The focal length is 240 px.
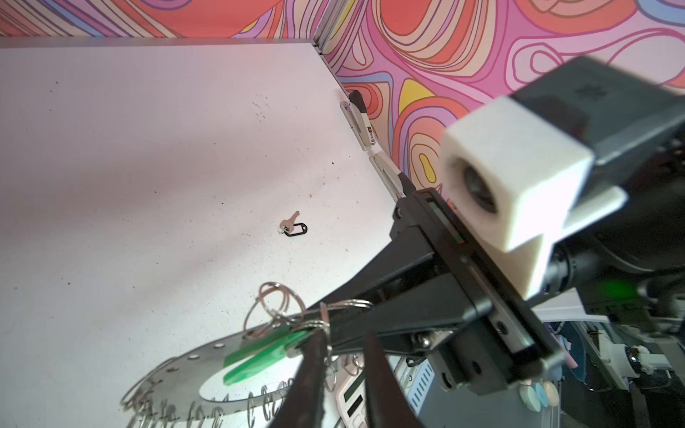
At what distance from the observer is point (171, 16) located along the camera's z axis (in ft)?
1.56

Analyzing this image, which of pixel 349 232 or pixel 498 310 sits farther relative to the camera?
pixel 349 232

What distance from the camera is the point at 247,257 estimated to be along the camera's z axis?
407mm

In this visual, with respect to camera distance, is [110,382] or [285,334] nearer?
[285,334]

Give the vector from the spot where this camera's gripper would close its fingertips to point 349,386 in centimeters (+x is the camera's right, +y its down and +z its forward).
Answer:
(0.9, 21.6, 29.4)

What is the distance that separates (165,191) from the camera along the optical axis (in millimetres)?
378

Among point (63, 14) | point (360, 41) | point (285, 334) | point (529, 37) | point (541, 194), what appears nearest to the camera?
point (541, 194)

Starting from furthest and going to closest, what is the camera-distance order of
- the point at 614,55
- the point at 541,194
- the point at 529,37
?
the point at 529,37
the point at 614,55
the point at 541,194

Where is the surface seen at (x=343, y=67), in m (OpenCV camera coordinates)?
(-0.005, -0.441, 0.793)

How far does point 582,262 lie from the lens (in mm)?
149

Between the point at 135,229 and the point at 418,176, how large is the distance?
70.4 cm

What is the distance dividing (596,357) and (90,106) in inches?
64.80

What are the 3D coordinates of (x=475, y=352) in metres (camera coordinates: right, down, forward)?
(0.067, 0.068, 0.123)

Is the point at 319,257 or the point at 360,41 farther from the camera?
the point at 360,41

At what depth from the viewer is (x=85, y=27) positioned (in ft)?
1.34

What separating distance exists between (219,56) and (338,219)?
1.409ft

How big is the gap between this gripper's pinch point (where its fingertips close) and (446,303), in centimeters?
5.1

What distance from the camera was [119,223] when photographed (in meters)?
0.33

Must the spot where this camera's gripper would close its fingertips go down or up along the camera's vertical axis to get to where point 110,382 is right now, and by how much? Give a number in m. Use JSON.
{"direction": "down", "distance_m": 0.135}

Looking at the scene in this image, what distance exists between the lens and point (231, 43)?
57.0 cm

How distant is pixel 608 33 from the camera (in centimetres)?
42.5

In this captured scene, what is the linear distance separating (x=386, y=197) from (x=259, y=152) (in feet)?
1.13

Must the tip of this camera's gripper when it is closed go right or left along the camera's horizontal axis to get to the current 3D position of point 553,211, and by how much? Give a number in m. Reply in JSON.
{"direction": "right", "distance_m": 0.057}

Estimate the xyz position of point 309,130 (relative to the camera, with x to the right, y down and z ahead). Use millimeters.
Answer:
(-87, -186, 595)

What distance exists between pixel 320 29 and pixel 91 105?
2.089 feet

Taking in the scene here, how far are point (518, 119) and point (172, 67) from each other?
1.957 feet

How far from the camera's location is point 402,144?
771 mm
